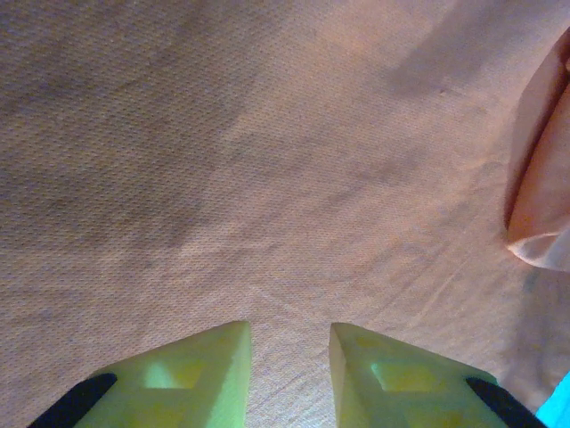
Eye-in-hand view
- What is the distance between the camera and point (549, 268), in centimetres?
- Roughly 26.7 cm.
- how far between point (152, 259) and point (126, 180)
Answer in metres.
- Roughly 0.028 m.
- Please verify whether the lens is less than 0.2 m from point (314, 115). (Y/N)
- Y.
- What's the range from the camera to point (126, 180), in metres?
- Roughly 0.101 m.
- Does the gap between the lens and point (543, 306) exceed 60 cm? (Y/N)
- N.
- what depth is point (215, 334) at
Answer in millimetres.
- Roughly 81 mm.
